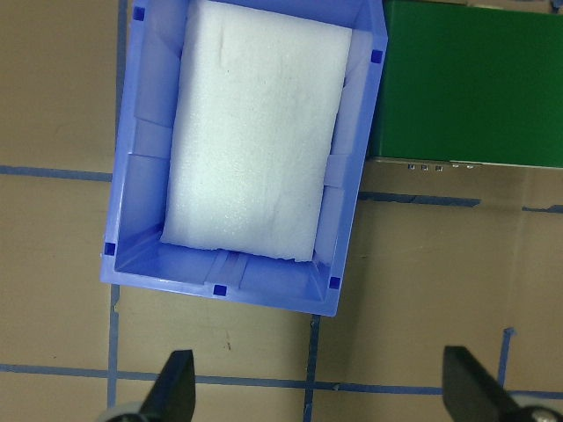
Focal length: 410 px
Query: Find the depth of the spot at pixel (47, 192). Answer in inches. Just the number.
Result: 18.3
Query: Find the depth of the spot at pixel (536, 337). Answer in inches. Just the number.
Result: 19.9
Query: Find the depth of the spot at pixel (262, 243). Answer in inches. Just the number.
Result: 17.6
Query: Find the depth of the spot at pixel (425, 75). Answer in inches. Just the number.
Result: 15.6
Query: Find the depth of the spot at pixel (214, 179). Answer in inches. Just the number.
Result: 17.2
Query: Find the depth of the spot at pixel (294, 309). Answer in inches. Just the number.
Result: 13.7
